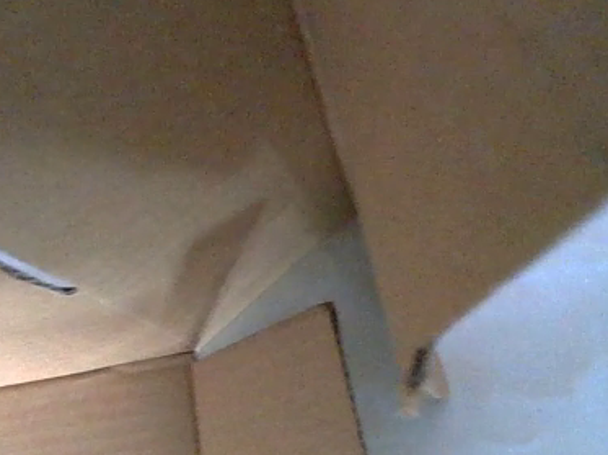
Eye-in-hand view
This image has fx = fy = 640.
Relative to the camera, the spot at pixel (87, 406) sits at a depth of 15.2 cm.
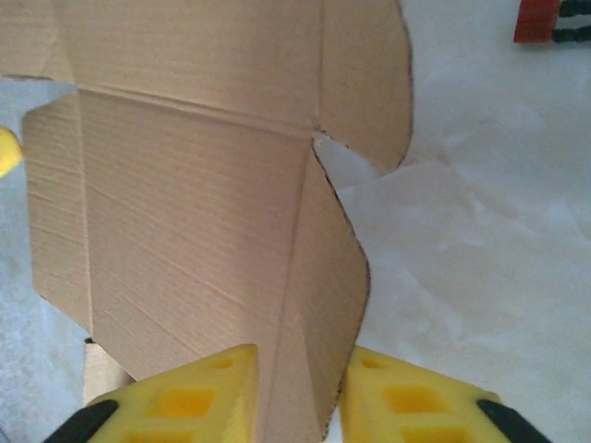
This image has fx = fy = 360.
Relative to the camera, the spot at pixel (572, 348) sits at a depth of 12.9 cm.
